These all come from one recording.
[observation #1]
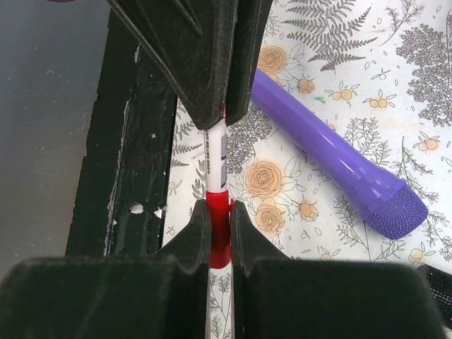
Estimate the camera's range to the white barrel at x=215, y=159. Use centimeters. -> 12.5 cm
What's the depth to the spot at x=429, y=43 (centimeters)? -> 29.1 cm
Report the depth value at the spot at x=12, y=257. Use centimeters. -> 34.1 cm
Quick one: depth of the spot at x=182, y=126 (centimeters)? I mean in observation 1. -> 33.4 cm
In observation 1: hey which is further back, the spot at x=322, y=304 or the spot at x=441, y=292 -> the spot at x=441, y=292
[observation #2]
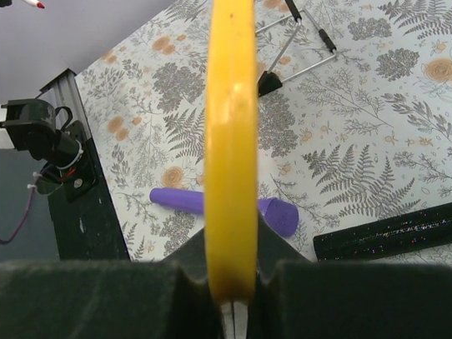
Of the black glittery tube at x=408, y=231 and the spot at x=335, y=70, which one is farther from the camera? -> the spot at x=335, y=70
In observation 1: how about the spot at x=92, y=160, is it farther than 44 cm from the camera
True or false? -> false
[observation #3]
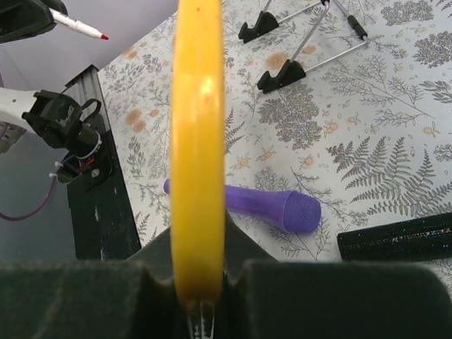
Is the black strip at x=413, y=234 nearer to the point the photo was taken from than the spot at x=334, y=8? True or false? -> true
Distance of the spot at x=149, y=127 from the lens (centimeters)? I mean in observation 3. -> 63.2 cm
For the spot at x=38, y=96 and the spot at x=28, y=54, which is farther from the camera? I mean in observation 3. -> the spot at x=28, y=54
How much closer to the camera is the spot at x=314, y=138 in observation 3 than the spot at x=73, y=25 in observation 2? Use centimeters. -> 32.7 cm
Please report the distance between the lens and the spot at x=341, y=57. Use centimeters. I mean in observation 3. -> 51.1 cm
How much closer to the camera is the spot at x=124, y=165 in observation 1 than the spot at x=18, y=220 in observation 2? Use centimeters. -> 32.1 cm
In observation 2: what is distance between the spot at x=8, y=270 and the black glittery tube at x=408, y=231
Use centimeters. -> 36.4 cm
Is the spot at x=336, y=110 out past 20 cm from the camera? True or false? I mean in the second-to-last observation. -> true
